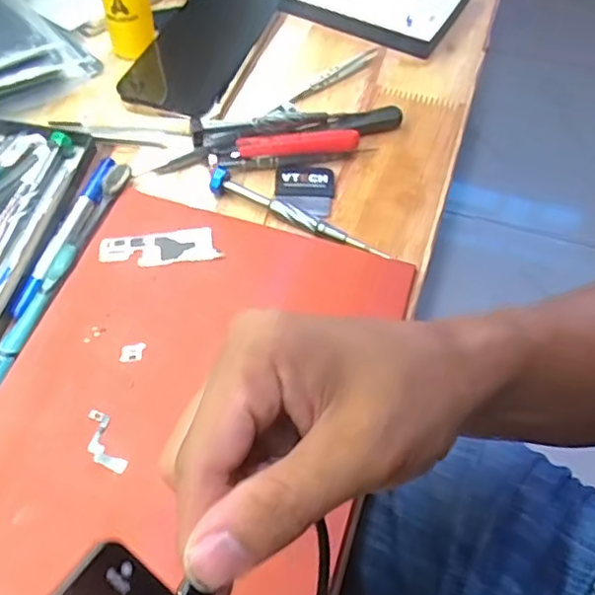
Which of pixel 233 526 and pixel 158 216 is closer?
pixel 233 526

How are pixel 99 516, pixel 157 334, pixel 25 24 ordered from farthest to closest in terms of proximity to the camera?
pixel 25 24, pixel 157 334, pixel 99 516

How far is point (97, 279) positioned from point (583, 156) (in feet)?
4.825

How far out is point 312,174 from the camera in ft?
1.414

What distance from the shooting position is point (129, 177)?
0.417 m

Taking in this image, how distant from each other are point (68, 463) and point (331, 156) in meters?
0.259

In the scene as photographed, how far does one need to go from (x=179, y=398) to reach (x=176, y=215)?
0.423 ft

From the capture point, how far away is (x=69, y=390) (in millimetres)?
333

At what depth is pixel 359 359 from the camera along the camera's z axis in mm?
205

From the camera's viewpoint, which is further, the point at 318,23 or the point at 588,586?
the point at 318,23

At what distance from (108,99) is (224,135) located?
0.095m

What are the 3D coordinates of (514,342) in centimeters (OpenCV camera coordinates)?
(8.3, 1.8, 24.9)

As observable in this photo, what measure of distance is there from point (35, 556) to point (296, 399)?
0.174 meters

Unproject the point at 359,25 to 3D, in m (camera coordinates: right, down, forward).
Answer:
(0.048, -0.214, 0.509)

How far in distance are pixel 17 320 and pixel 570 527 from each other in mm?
401

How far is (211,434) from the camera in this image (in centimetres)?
19.5

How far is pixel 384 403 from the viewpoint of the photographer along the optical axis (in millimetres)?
197

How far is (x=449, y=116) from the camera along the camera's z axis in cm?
47.7

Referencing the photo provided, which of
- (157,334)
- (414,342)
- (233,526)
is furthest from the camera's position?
(157,334)

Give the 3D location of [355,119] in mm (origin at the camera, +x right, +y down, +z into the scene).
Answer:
(40, -124, 449)

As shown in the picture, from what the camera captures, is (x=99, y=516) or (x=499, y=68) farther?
(x=499, y=68)

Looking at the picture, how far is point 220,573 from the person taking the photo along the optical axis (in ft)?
0.597

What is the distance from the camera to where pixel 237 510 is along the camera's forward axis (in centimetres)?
18.6
